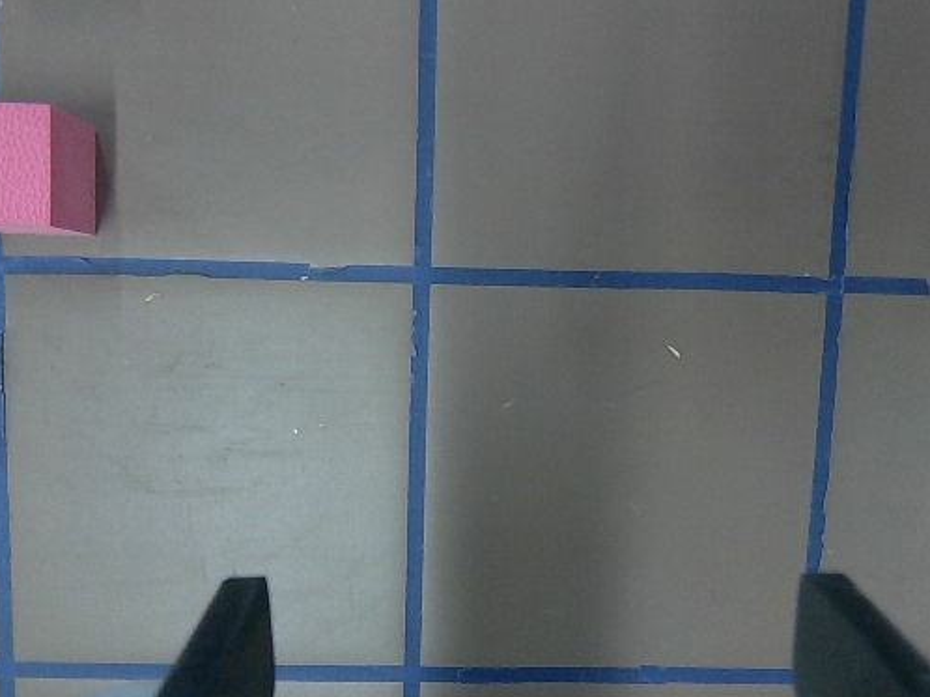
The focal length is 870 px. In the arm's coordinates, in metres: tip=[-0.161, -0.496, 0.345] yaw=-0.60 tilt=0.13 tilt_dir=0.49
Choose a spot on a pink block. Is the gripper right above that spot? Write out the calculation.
Pink block: at (12, 167)
Spot straight below the gripper: (468, 390)
Error right in the picture: about -0.222 m
Error up in the picture: about 0.121 m
Picture right, in the arm's axes = (cos(yaw), sin(yaw)) = (cos(-0.60), sin(-0.60)) = (0.825, -0.565)
Picture up, in the arm's axes = (-sin(yaw), cos(yaw)) = (0.565, 0.825)
Move = error right * picture right + error up * picture up = -0.222 * (0.825, -0.565) + 0.121 * (0.565, 0.825) = (-0.115, 0.225) m
Goal = tip + move = (-0.161, -0.496) + (-0.115, 0.225) = (-0.276, -0.271) m
Length of the move = sqrt((-0.115)^2 + 0.225^2) = 0.253 m
Lined up (within 0.02 m)? 0.253 >= 0.02, so no
